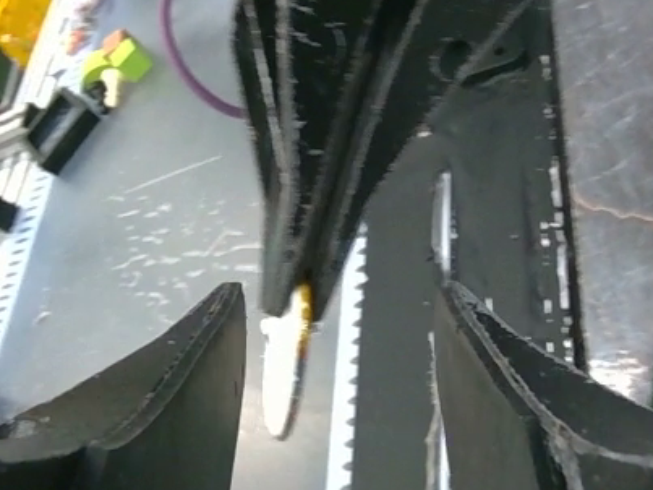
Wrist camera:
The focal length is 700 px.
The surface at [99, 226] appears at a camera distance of 575 millimetres.
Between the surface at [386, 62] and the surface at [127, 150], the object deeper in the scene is the surface at [127, 150].
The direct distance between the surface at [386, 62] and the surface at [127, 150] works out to 503 millimetres.
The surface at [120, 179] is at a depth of 588 millimetres.
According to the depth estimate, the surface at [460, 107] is 410 millimetres from the camera.
